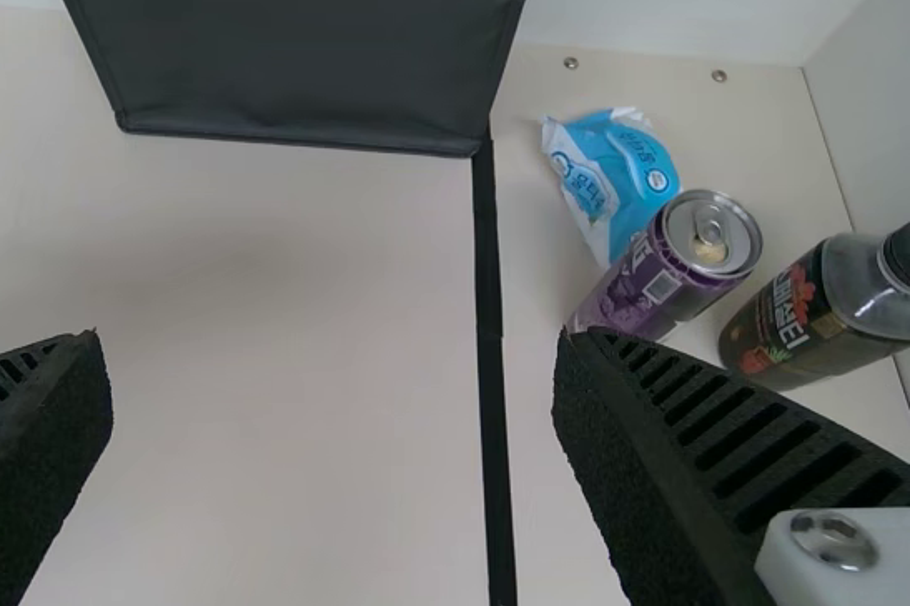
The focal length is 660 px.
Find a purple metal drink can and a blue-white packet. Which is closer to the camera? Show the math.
Purple metal drink can: at (697, 248), depth: about 33.8 cm
Blue-white packet: at (616, 172), depth: about 46.9 cm
Compare the depths: 33.8 < 46.9
Closer: purple metal drink can
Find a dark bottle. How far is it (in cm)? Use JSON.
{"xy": [830, 315], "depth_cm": 36.9}
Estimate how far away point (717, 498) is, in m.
0.074
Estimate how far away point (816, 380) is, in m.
0.430
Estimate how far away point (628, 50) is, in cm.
60.0
